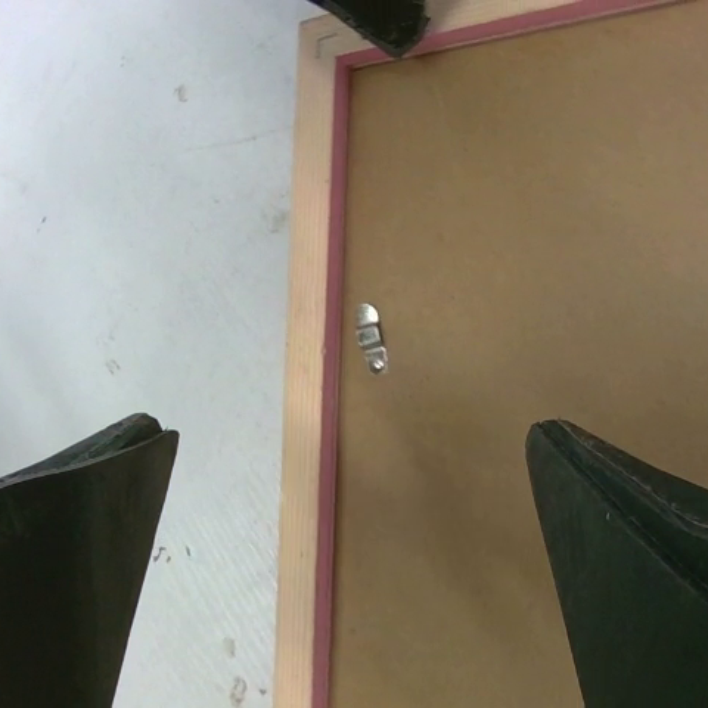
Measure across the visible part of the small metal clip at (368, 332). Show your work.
Actual span ≈ 2.4 cm
Edges: (362, 304), (377, 373)
Span in pixels = √((377 − 362)² + (373 − 304)²) = 71 px
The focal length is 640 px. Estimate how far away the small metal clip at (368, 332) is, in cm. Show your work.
Distance = focal length × actual span / span in pixels = 640 × 2.4 / 71 = 21.6 cm
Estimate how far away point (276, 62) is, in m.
0.243
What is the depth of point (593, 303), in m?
0.185
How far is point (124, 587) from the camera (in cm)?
12.4
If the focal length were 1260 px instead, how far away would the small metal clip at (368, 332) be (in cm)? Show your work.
Distance = focal length × actual span / span in pixels = 1260 × 2.4 / 71 = 42.6 cm
